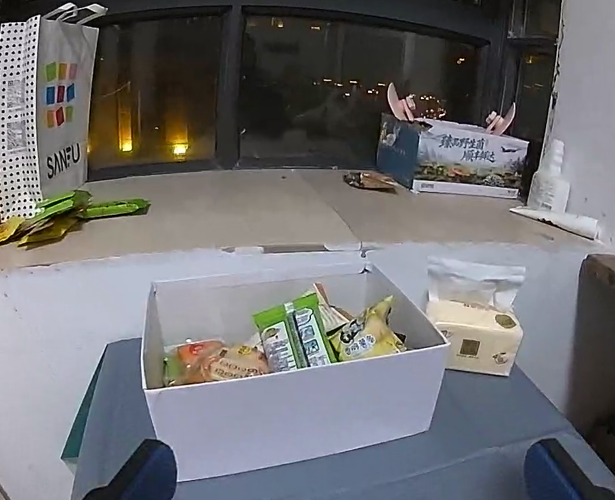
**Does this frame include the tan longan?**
no

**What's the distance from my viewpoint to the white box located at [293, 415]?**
351mm

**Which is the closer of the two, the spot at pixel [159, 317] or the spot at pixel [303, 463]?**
the spot at pixel [303, 463]

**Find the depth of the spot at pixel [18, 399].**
564mm

